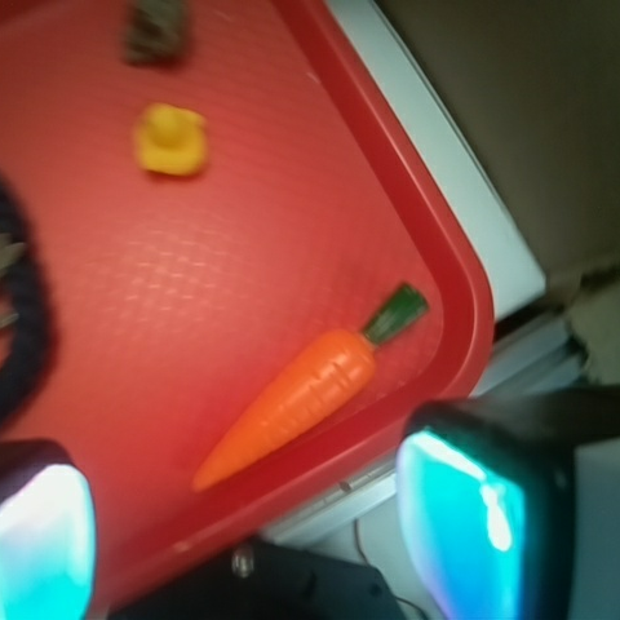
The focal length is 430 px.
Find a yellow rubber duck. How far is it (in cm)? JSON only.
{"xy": [169, 134], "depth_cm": 19.4}
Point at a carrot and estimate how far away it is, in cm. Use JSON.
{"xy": [336, 367], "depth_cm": 18.2}
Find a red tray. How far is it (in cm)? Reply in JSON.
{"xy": [191, 284], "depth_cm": 20.6}
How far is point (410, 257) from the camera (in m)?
0.218
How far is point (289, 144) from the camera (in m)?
0.219
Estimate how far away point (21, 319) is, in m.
0.185
